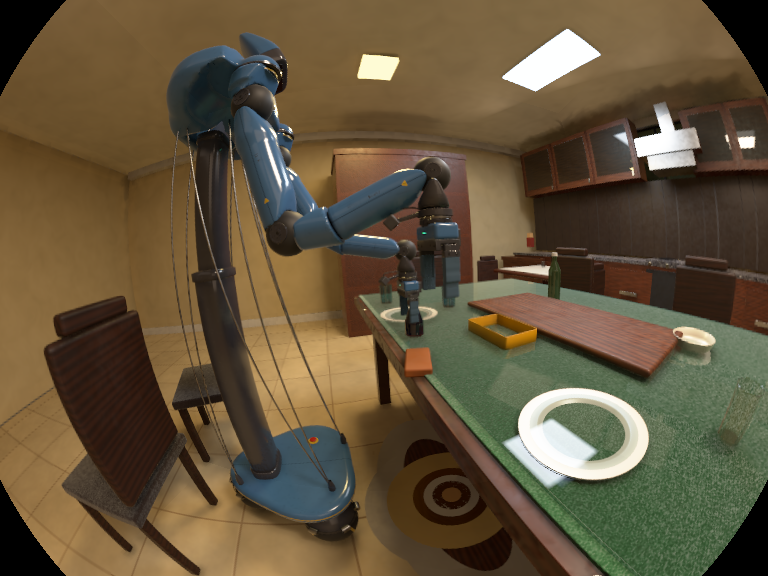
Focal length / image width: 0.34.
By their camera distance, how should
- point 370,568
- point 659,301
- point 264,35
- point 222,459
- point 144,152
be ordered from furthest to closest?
point 144,152, point 659,301, point 264,35, point 222,459, point 370,568

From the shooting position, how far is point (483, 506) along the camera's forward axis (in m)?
0.789

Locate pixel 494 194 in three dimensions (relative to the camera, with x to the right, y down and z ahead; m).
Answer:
(2.187, -1.850, 4.573)

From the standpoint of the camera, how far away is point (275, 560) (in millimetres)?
533

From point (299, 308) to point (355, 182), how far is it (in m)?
2.198

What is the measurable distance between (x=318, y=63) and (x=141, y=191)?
3977 mm

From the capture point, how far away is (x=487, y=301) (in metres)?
1.165

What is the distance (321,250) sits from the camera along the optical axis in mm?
3997

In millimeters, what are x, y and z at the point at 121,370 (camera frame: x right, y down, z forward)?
(-804, 253, 468)

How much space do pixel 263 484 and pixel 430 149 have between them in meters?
4.914

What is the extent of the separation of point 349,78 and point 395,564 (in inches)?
149.45

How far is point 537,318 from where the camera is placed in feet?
2.735

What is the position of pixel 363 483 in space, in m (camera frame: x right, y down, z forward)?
(-0.101, 0.960, 1.016)

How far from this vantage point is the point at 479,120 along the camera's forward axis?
332.6cm

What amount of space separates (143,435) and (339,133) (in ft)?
14.349

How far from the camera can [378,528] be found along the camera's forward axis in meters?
0.745

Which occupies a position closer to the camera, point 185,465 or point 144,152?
point 185,465

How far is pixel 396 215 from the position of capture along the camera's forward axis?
3.136 metres

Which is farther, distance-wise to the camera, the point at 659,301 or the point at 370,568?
the point at 659,301

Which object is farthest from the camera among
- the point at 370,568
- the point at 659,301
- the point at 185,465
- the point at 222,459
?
the point at 659,301

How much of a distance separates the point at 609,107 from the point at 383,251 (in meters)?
4.213

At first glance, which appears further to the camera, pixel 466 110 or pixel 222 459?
pixel 466 110

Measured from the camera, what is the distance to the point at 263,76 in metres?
0.439
